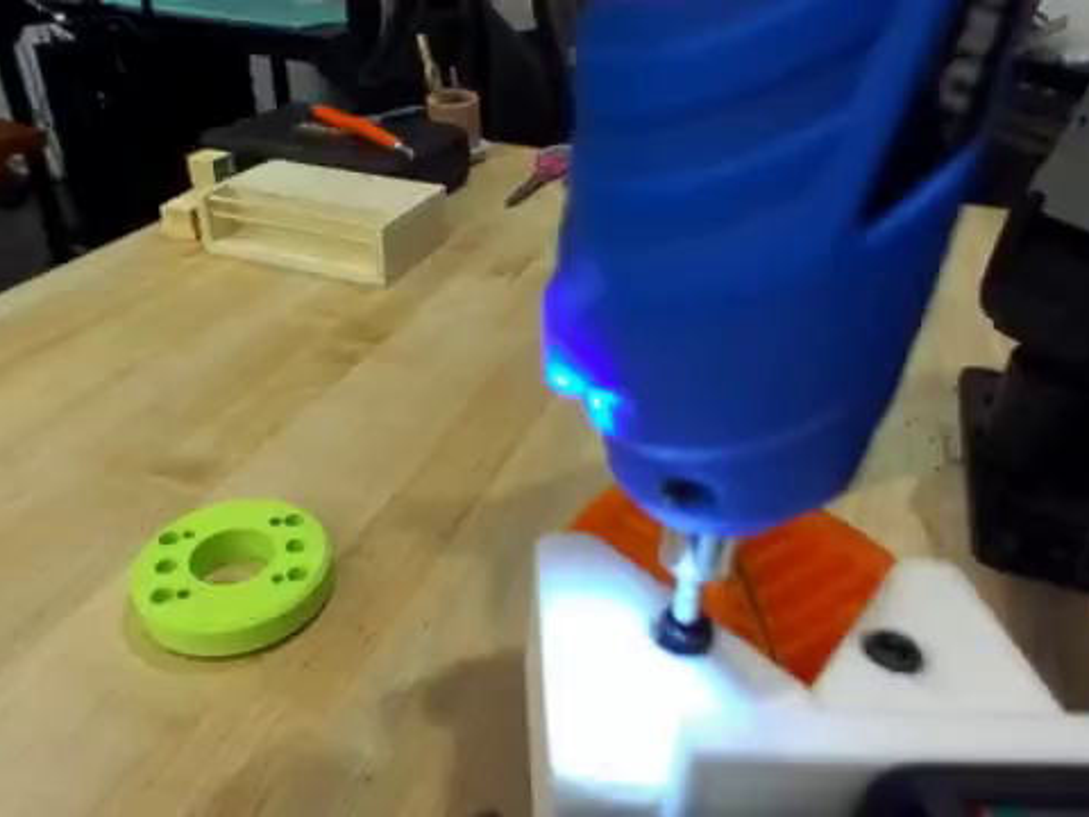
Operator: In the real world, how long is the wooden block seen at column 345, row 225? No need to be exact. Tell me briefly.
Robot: Maybe 8 inches.
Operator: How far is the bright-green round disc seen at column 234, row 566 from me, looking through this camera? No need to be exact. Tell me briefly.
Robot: The depth is 16 inches.
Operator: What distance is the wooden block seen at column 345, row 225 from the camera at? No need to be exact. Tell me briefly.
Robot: Roughly 26 inches from the viewpoint.
